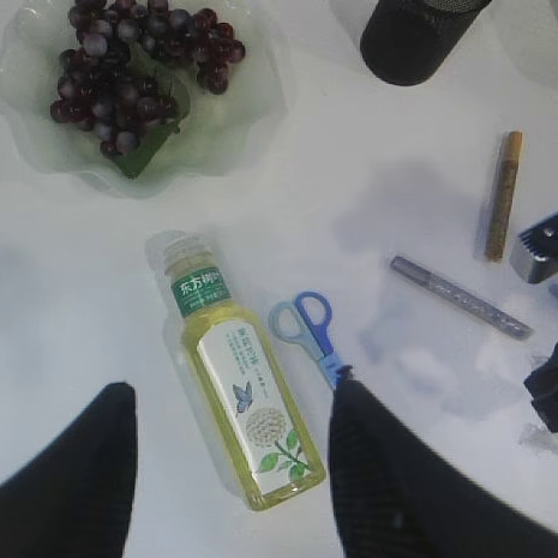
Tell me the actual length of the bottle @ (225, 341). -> 20.0 cm
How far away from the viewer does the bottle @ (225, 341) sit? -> 42.2 cm
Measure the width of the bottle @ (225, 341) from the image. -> 5.7 cm
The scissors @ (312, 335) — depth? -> 48.7 cm
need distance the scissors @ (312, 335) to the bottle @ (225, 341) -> 9.7 cm
